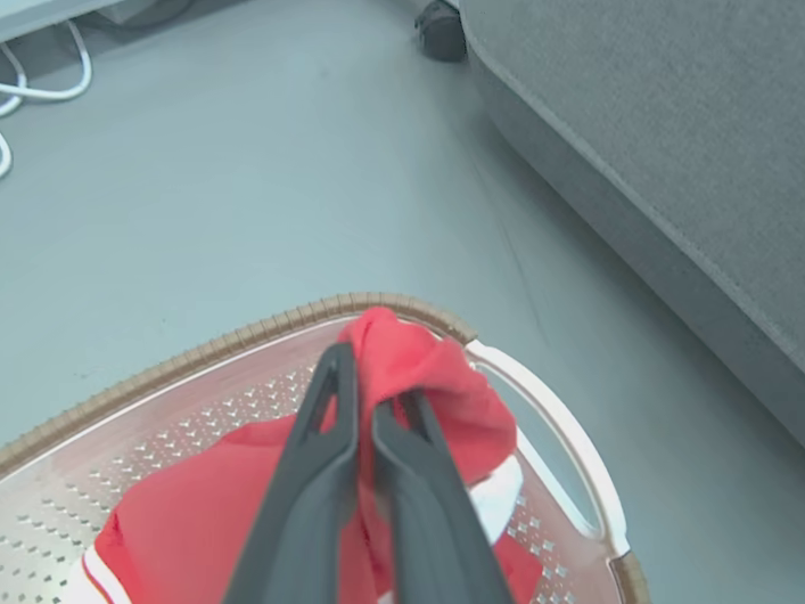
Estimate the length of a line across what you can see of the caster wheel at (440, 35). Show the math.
Real size: about 6.4 cm
Edge pixels: (432, 1), (447, 62)
Apparent size = sqrt((447 - 432)^2 + (62 - 1)^2) = 63 px
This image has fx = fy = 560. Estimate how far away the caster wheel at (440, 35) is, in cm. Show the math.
Distance = focal length * real size / apparent size = 560 * 6.4 / 63 = 56.9 cm
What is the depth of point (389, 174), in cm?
53.5
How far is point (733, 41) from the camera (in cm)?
28.2
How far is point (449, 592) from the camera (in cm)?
6.2
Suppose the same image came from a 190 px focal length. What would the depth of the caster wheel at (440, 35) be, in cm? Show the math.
Distance = focal length * real size / apparent size = 190 * 6.4 / 63 = 19.3 cm
